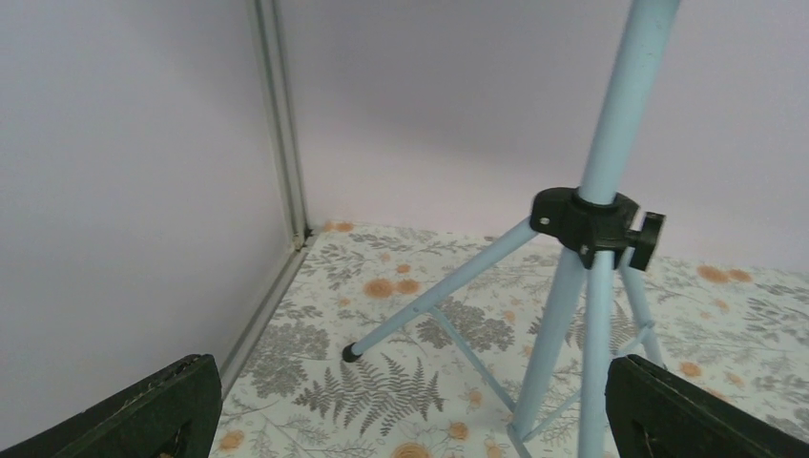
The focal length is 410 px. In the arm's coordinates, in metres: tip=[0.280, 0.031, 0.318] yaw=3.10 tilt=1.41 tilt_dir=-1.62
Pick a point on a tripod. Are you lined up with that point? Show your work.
Tripod: at (582, 215)
Spot straight below the gripper: below the picture
Gap right in the picture ≈ 0.095 m
Gap up in the picture ≈ 0.134 m
Picture right, in the arm's axes = (cos(yaw), sin(yaw)) = (cos(3.10), sin(3.10)) = (-0.999, 0.042)
Picture up, in the arm's axes = (-sin(yaw), cos(yaw)) = (-0.042, -0.999)
Move = gap right * picture right + gap up * picture up = 0.095 * (-0.999, 0.042) + 0.134 * (-0.042, -0.999) = (-0.101, -0.130) m
Target = tip + move = (0.280, 0.031) + (-0.101, -0.130) = (0.179, -0.099) m
Distance to move = sqrt((-0.101)^2 + (-0.130)^2) = 0.165 m
Lined up (within 0.02 m)? 0.165 >= 0.02, so no
